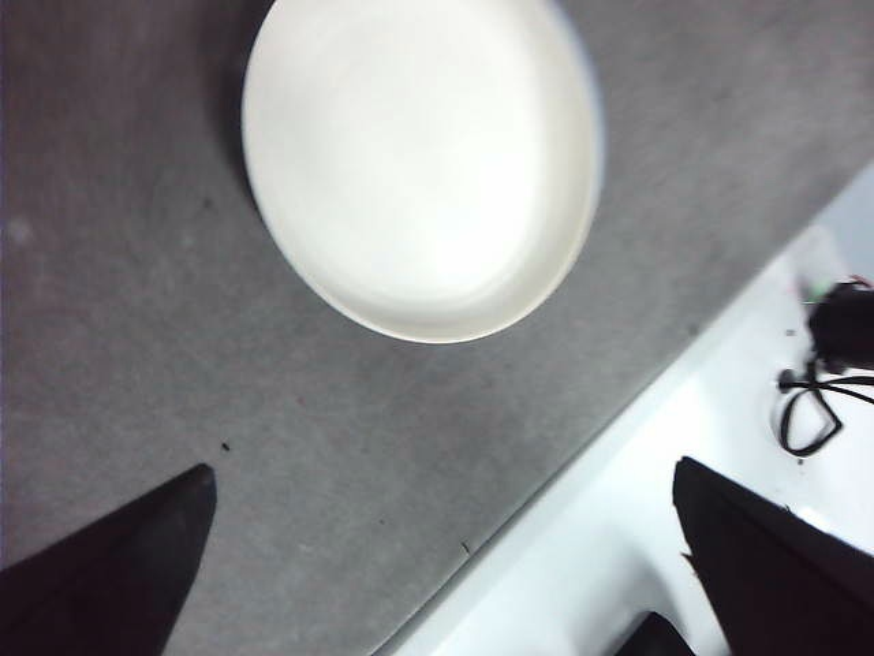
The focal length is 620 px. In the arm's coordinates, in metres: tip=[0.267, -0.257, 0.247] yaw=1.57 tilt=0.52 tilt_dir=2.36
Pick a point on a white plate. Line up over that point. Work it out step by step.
White plate: pixel (425, 164)
Spot straight below the gripper: (292, 387)
Gap right in the picture ~ 0.072 m
Gap up in the picture ~ 0.123 m
Picture right, in the arm's axes = (cos(yaw), sin(yaw)) = (cos(1.57), sin(1.57)) = (0.001, 1.000)
Picture up, in the arm's axes = (-sin(yaw), cos(yaw)) = (-1.000, 0.001)
Move = gap right * picture right + gap up * picture up = 0.072 * (0.001, 1.000) + 0.123 * (-1.000, 0.001) = (-0.123, 0.072) m
Goal = tip + move = (0.267, -0.257) + (-0.123, 0.072) = (0.144, -0.185) m
Distance to move = sqrt((-0.123)**2 + 0.072**2) = 0.143 m
Already lined up (within 0.02 m)? 0.143 >= 0.02, so no
